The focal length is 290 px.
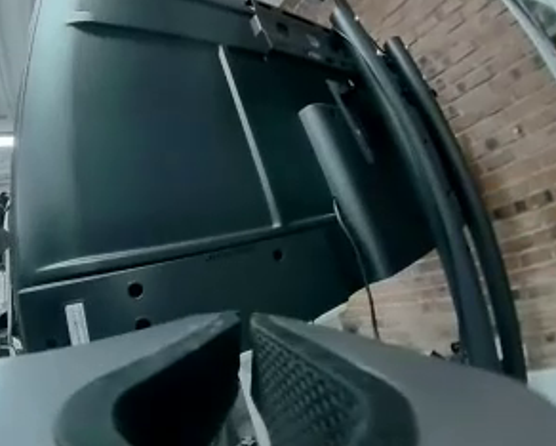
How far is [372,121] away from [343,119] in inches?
3.01

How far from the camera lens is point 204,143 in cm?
33.4

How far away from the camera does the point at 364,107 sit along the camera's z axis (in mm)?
513

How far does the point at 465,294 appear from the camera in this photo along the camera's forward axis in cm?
40.8

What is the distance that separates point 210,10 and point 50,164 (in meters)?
0.391

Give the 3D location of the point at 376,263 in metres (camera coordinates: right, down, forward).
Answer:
(0.145, 0.062, 0.424)

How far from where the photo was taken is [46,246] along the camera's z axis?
0.212 meters

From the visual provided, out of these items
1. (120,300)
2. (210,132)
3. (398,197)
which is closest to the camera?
(120,300)

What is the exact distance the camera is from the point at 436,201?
41.7 cm

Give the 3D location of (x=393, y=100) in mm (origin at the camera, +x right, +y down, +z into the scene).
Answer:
(196, -198, 439)

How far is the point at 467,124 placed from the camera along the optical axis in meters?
0.918

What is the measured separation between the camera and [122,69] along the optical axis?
0.976 feet

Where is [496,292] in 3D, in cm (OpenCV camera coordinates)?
(46.3, 15.9, 54.8)

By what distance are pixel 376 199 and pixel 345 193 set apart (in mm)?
59

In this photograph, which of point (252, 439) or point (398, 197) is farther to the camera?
point (252, 439)

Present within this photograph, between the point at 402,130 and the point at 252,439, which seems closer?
the point at 402,130

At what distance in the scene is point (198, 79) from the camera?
35.8 centimetres

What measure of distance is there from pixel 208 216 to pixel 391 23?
123.0cm

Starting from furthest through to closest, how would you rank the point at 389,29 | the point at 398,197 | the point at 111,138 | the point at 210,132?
the point at 389,29
the point at 398,197
the point at 210,132
the point at 111,138

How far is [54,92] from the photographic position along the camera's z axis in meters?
0.243

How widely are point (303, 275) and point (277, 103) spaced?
264 mm

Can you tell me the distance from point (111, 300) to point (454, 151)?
0.653m

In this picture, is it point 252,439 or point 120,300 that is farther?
point 252,439
